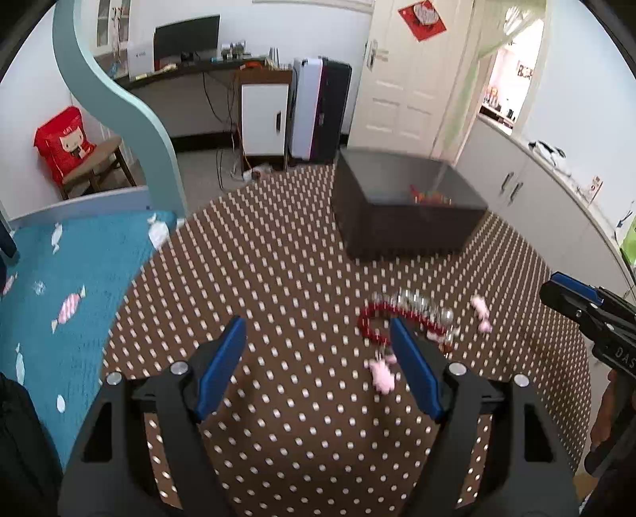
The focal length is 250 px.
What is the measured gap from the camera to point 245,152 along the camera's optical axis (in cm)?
141.5

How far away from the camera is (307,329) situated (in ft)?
0.580

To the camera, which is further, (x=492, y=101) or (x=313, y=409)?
(x=492, y=101)

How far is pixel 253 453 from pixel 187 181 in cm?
173.0

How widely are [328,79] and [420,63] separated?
928mm

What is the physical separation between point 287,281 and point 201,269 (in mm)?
78

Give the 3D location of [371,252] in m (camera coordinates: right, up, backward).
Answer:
(0.049, 0.004, -0.224)

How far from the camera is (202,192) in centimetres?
139.7

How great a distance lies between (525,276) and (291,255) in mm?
314

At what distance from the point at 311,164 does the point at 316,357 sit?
1726 mm

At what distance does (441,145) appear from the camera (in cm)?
202.1

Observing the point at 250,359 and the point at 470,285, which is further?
the point at 470,285

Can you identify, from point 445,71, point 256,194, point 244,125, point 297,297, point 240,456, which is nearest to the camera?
point 240,456

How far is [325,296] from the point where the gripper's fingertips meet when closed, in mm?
69

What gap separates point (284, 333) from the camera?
0.172 m

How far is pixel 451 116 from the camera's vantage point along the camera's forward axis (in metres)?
1.769

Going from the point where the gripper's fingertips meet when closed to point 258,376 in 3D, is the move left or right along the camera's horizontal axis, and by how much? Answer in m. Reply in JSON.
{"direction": "left", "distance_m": 0.041}

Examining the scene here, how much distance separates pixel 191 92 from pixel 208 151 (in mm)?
570

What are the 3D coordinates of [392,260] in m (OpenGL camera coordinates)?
(0.073, -0.003, -0.234)

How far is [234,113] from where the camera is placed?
169.9cm

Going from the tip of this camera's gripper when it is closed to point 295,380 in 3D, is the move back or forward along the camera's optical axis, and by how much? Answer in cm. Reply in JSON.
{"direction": "forward", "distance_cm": 2.0}

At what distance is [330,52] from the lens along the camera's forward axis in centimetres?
140.4

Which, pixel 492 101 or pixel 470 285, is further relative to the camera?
pixel 492 101

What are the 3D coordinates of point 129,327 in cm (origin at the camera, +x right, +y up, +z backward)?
(-15.4, -5.8, -14.8)

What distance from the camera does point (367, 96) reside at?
1641mm

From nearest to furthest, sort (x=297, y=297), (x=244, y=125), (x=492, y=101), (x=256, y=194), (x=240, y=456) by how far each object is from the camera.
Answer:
1. (x=240, y=456)
2. (x=297, y=297)
3. (x=256, y=194)
4. (x=244, y=125)
5. (x=492, y=101)

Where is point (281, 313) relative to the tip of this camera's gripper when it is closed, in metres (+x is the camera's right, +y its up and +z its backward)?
(-0.029, -0.009, -0.052)
